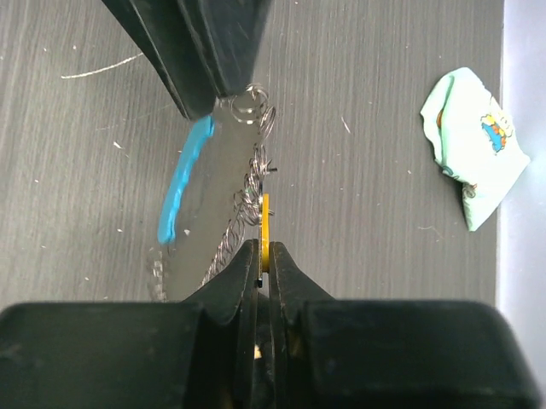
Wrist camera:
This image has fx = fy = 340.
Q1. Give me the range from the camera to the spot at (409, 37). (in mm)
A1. 491 mm.

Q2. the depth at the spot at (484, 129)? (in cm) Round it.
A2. 50 cm.

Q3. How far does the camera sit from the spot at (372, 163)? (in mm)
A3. 443 mm.

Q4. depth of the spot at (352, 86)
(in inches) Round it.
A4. 17 in.

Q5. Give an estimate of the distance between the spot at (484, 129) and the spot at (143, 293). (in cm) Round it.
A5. 52 cm.

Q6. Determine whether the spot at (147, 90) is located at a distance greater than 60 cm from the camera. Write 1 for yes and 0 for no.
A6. 0

